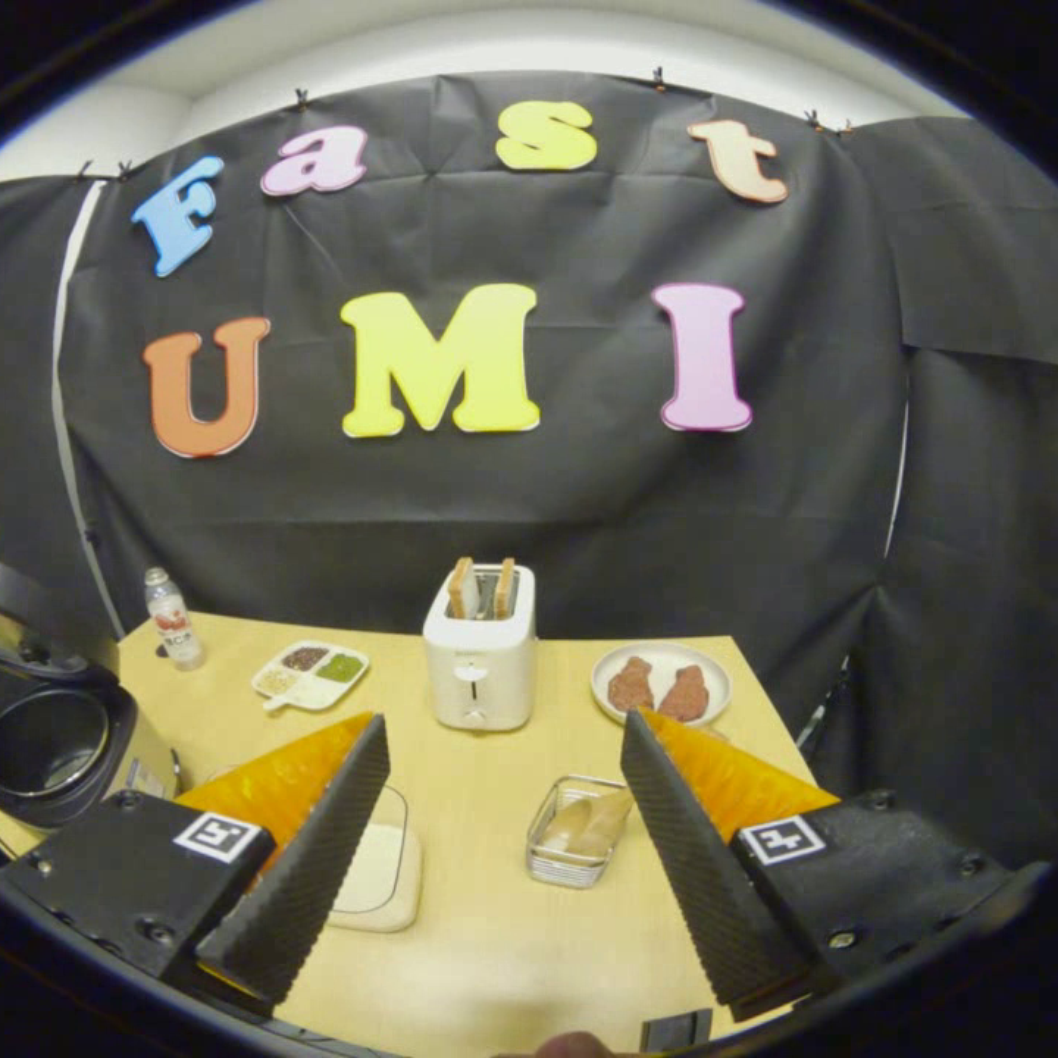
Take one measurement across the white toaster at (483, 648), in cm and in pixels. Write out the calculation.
Real size: about 12.1 cm
Endpoints: (427, 650), (534, 647)
Size in pixels = sqrt((534 - 427)^2 + (650 - 647)^2) = 107 px
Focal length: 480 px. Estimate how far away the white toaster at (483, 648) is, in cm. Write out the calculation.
Depth = focal length * real size / size in pixels = 480 * 12.1 / 107 = 54.3 cm
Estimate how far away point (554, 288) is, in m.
0.713
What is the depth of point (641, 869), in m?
0.326
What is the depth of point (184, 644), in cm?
63.0
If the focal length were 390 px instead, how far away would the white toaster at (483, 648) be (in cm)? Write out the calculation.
Depth = focal length * real size / size in pixels = 390 * 12.1 / 107 = 44.1 cm
